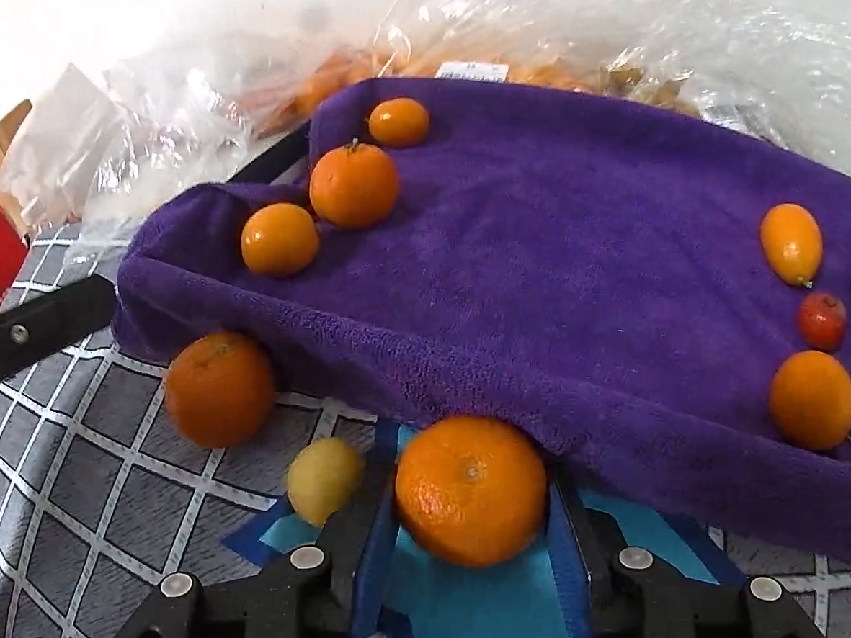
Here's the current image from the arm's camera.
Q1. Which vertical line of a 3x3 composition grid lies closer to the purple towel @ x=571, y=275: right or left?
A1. right

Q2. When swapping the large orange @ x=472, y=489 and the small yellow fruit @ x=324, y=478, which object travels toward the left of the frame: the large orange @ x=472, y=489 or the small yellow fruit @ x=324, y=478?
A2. the large orange

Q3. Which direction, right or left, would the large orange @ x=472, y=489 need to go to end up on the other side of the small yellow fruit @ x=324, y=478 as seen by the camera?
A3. left

